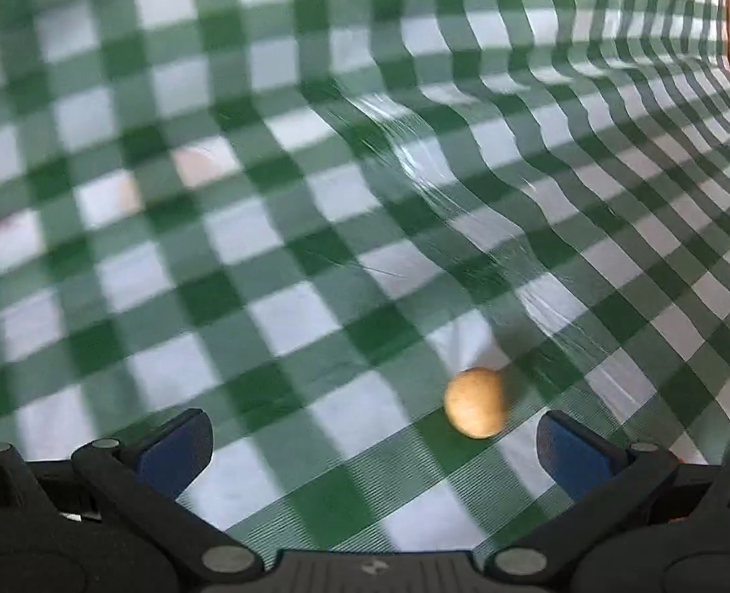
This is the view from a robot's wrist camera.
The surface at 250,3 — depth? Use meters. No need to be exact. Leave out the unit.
0.25
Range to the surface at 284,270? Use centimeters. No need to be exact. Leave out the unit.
23
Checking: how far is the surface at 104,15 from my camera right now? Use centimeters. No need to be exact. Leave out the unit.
22
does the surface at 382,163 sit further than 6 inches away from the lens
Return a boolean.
True
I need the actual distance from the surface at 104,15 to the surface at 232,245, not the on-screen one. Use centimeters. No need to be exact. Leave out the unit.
15
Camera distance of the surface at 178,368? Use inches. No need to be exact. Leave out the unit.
8
